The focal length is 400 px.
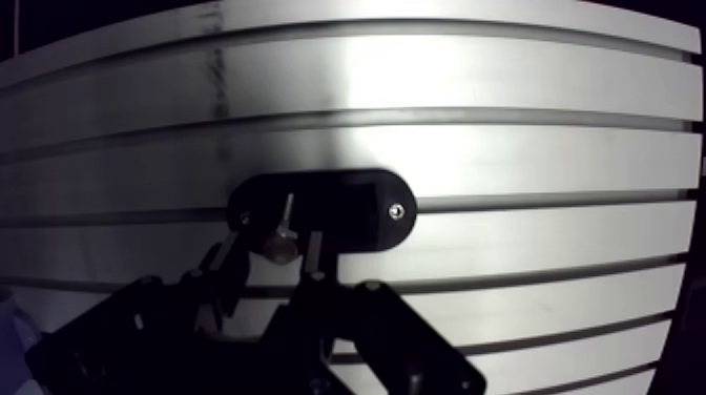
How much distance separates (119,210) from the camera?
22.8 centimetres

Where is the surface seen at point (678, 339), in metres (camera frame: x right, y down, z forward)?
(0.281, 0.112, 0.244)

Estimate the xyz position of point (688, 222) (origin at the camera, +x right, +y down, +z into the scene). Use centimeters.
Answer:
(25.4, 1.0, 22.2)

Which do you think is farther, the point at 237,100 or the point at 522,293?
the point at 522,293

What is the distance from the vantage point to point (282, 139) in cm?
21.5

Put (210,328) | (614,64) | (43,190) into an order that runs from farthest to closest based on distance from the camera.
(43,190) > (614,64) > (210,328)

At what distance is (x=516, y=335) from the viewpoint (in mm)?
243

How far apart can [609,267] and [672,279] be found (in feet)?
0.23

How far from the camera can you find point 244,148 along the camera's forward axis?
8.56 inches

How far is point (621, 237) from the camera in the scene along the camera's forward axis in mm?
226

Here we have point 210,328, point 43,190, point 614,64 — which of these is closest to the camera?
point 210,328

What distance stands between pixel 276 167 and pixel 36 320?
0.835 ft

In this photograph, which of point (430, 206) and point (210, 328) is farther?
point (430, 206)

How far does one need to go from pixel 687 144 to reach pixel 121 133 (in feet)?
1.26

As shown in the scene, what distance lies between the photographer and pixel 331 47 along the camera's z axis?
0.20m

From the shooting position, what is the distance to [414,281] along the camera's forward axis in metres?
0.24

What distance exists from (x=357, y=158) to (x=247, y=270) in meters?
0.09

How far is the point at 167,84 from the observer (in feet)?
0.68

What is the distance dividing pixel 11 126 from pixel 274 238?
232mm

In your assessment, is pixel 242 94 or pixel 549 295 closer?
pixel 242 94

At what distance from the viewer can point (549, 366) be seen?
0.820ft

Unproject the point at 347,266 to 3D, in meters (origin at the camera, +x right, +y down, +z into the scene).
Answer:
(-0.001, 0.034, 0.232)

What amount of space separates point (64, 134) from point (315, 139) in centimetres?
17.2
